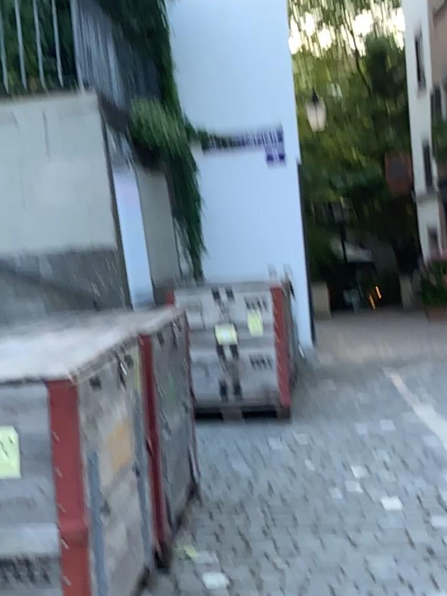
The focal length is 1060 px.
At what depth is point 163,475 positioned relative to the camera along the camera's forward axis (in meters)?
4.30

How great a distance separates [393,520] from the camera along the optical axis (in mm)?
4447

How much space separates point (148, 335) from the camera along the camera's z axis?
411cm

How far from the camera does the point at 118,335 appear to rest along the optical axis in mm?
3731

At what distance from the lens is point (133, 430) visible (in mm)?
3820

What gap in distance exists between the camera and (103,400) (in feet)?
11.4
